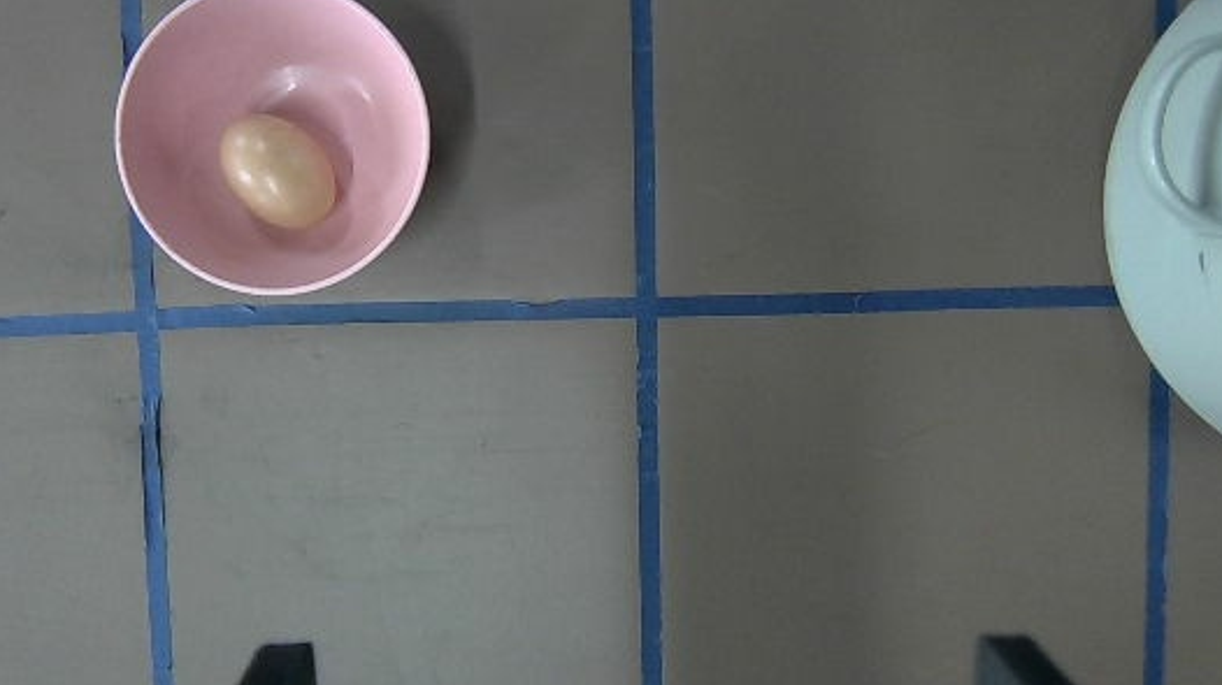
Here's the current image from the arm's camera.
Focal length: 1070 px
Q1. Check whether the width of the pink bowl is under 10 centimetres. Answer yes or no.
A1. no

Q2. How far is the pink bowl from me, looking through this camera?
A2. 49.3 centimetres

